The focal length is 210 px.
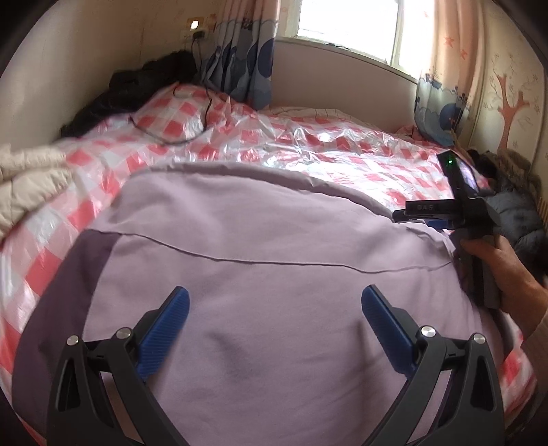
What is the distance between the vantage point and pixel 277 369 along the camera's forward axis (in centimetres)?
9.6

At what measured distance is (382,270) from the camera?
157 millimetres

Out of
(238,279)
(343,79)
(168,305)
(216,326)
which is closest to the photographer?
(168,305)

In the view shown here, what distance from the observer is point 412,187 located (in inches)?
19.54

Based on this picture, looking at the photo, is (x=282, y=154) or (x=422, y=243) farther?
(x=282, y=154)

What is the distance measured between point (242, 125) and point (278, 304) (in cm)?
60.4

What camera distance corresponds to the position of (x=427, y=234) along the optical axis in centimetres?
20.2

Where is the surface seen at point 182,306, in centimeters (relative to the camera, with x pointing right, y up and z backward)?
(-4.9, -4.0, -9.7)

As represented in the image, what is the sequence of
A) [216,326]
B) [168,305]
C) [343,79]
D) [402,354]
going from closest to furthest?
1. [402,354]
2. [168,305]
3. [216,326]
4. [343,79]

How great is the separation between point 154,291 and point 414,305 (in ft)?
0.632

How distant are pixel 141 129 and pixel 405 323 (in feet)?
2.302

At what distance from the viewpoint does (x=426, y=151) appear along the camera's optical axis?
0.736 m

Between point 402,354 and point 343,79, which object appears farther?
point 343,79

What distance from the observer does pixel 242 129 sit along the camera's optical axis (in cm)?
59.0

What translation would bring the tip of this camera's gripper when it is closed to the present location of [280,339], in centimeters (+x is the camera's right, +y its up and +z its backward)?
(0.3, -2.8, 2.1)

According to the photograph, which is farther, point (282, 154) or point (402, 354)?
point (282, 154)

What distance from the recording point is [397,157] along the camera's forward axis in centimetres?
68.3

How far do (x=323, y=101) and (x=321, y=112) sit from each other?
0.387 ft

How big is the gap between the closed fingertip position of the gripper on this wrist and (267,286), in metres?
0.010

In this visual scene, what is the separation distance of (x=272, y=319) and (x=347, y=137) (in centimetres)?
72.9

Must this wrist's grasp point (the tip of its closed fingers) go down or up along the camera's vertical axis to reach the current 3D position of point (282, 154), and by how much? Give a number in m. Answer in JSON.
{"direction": "up", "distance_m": 0.243}

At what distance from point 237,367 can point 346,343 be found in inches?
2.58

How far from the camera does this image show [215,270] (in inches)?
5.59

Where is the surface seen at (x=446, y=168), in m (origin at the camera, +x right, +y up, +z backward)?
(0.226, 0.080, -0.200)

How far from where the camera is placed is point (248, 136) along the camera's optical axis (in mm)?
594

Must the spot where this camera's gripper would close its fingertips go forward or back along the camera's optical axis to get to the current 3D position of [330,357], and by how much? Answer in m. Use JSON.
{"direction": "back", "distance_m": 0.028}

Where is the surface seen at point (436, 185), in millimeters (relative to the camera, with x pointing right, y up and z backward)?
(558, 154, -556)
